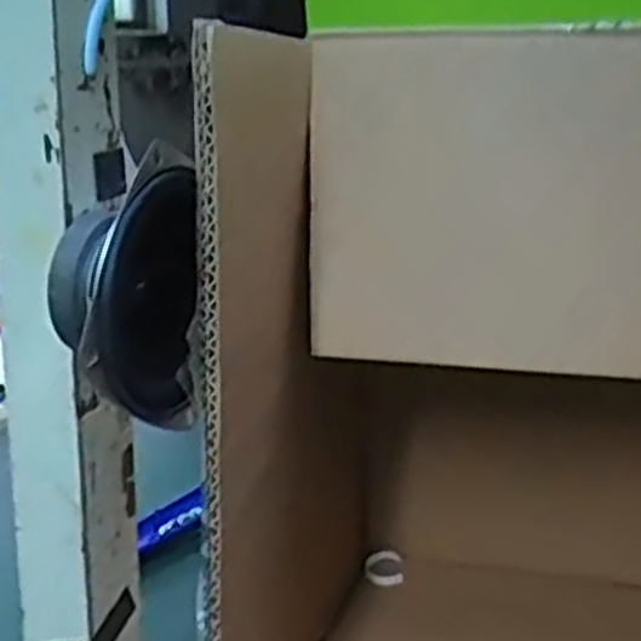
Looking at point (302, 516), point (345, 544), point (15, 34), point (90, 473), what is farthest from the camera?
point (345, 544)

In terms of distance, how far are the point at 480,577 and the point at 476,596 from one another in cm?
1.5

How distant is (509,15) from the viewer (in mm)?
455

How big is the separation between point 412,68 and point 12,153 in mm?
211

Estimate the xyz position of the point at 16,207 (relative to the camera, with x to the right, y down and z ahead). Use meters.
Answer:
(-0.128, -0.048, 0.395)

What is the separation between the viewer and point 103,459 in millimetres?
430

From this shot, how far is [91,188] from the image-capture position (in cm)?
39.6

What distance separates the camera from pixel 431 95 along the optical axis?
1.590 ft

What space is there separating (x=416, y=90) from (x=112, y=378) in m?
0.236

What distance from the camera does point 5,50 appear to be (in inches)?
14.68

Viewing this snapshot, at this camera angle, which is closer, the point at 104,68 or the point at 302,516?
the point at 104,68

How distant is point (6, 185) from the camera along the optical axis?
39.4 centimetres

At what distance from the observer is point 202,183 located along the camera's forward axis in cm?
35.9

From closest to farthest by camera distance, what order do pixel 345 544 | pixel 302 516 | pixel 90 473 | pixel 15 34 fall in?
pixel 15 34
pixel 90 473
pixel 302 516
pixel 345 544

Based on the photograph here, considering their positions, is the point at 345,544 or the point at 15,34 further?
the point at 345,544

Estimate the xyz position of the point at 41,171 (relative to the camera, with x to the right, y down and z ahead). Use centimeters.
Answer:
(-11.4, -6.1, 38.3)

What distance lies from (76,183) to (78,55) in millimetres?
52

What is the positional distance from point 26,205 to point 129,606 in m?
0.200

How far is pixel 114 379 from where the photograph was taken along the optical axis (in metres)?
0.355

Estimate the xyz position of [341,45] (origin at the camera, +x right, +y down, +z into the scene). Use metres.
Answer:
(0.011, -0.149, 0.503)

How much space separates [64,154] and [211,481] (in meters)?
0.145

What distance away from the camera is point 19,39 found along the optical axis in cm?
36.8

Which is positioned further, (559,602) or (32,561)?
(559,602)
